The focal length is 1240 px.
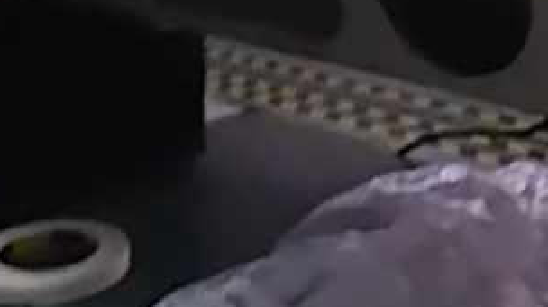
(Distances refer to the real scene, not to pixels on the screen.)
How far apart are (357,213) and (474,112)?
1.412 feet

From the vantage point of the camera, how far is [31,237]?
943 mm

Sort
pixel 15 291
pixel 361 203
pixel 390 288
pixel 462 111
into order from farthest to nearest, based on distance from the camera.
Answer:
pixel 462 111
pixel 15 291
pixel 361 203
pixel 390 288

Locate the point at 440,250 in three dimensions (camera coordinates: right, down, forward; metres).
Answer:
(0.090, 0.052, 0.686)

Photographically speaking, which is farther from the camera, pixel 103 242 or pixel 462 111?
pixel 462 111

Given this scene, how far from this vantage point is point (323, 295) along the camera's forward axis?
27.19 inches

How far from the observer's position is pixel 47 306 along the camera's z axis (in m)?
0.864

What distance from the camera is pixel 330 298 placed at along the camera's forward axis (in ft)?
2.261

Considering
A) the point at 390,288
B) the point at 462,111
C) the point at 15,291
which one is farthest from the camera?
the point at 462,111

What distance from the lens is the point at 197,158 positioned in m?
1.145

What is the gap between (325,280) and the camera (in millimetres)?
692

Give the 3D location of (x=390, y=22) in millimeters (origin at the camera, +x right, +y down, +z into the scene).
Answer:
(73, -83, 789)

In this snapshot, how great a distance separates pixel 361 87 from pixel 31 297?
463mm

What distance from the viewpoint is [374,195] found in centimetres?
73.7

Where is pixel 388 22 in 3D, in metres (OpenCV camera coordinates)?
(0.072, -0.083, 0.792)

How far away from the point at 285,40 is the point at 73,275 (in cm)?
22.4

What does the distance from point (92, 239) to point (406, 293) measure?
33.7 cm

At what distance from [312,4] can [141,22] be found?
1.116ft

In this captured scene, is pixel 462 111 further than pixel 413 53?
Yes

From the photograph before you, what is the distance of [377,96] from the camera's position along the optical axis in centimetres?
118.0

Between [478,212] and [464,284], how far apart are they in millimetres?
45

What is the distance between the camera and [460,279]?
66.8 cm
